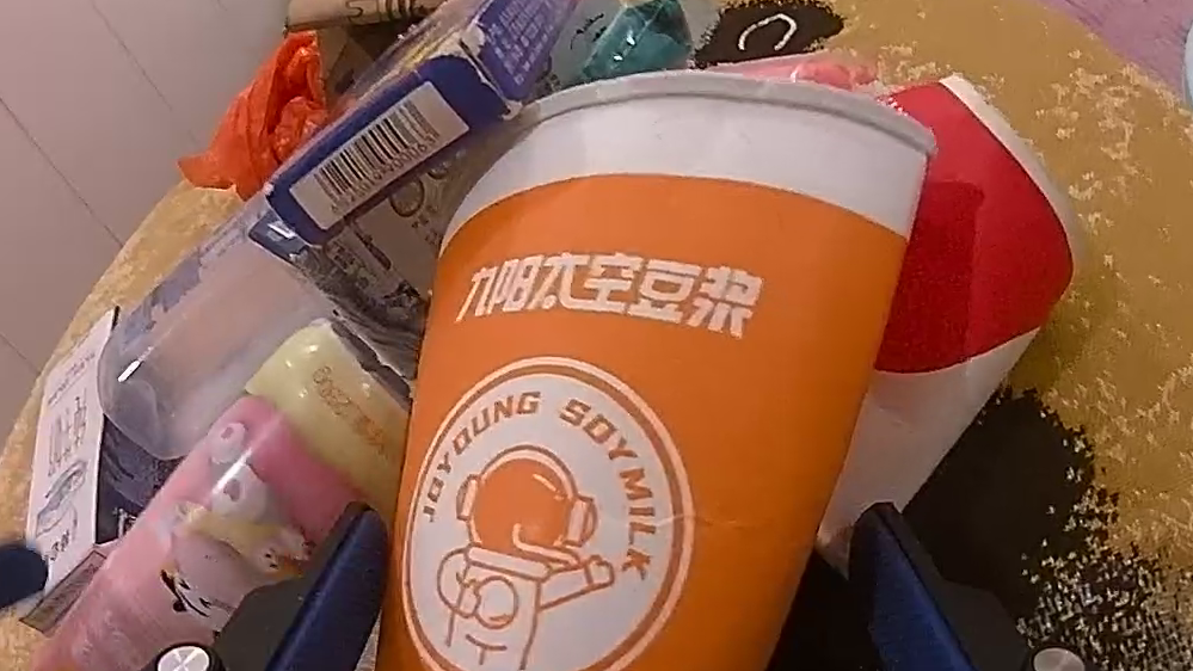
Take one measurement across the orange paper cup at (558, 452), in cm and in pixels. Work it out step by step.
Physical size ~ 6.2 cm
Edges: (413, 412), (817, 524)
Apparent size = sqrt((817 - 413)**2 + (524 - 412)**2) = 419 px
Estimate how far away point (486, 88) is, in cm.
11.8
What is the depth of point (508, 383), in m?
0.100
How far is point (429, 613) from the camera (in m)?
0.096
